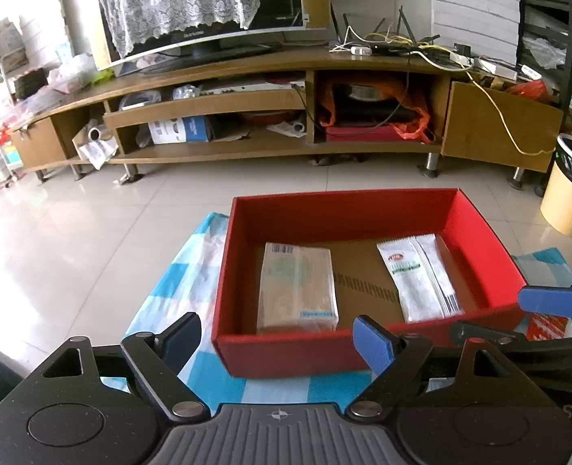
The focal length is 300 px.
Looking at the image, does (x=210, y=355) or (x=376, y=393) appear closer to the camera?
(x=376, y=393)

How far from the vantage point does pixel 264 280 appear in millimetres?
276

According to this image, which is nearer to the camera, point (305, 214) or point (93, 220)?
point (305, 214)

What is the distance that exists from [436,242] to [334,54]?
694 mm

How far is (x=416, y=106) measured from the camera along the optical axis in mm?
819

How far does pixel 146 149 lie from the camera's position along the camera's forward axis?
3.325 ft

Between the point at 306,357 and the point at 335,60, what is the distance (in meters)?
0.768

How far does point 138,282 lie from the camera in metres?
0.714

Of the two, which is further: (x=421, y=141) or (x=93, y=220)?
(x=93, y=220)

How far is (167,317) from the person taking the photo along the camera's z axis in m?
0.302

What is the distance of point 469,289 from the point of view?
0.980ft

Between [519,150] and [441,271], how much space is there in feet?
2.204

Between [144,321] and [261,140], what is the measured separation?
0.771 m

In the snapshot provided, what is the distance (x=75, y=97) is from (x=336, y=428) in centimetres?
141.4

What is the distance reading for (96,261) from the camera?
0.787 m

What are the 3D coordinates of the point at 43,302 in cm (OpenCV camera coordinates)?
(-72.9, 19.9, 67.7)

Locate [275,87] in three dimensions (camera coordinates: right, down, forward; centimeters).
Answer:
(-2.8, -39.9, 76.6)

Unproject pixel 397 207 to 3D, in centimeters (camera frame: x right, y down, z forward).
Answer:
(13.6, -3.1, 35.1)

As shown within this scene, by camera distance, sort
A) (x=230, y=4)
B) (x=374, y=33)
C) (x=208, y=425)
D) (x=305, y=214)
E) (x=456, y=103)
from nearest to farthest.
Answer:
(x=208, y=425) < (x=305, y=214) < (x=456, y=103) < (x=230, y=4) < (x=374, y=33)

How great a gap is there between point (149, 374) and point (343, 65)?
849 millimetres

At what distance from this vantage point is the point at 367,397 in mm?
62

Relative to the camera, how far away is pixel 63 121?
3.340 ft

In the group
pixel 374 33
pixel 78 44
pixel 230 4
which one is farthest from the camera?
pixel 78 44
